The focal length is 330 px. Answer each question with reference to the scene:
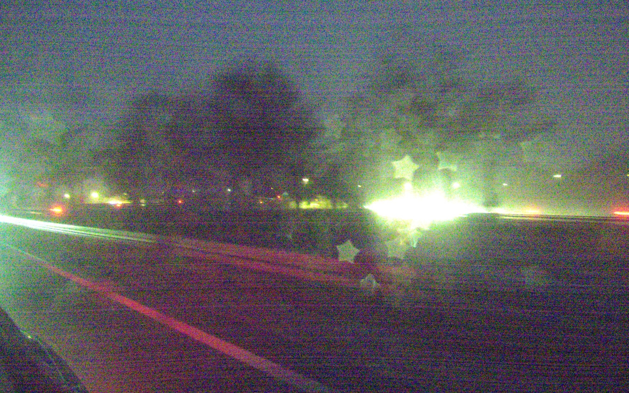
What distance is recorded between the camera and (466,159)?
2500 cm

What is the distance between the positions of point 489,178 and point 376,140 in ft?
37.7

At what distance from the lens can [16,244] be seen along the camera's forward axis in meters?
11.8

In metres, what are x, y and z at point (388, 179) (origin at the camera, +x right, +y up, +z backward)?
(7.21, 1.41, -29.96)

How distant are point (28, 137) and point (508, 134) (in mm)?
45855

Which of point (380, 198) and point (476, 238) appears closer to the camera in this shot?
point (476, 238)

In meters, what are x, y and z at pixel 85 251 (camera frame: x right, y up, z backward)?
(-6.65, -1.62, -9.68)

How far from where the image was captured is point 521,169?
26.8m

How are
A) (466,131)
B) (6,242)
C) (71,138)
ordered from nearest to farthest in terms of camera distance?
1. (6,242)
2. (466,131)
3. (71,138)

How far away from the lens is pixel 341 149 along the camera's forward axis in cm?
3004

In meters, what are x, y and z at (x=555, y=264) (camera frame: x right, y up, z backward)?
(5.66, -1.54, -7.53)

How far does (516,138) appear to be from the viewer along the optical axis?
27.4 m

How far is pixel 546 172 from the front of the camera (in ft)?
85.4

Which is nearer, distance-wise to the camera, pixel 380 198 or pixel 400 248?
pixel 400 248

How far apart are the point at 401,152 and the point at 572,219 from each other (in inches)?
1016

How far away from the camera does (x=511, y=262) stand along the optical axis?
25.7ft

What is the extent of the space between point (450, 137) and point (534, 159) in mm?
8315

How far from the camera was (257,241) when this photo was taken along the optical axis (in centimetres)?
1248

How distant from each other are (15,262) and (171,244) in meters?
4.22

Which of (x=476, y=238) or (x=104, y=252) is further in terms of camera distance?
(x=476, y=238)

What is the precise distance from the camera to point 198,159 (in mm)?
13613

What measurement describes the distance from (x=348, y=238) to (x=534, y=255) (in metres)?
6.15

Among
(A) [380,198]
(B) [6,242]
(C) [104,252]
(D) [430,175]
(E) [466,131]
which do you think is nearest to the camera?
(C) [104,252]
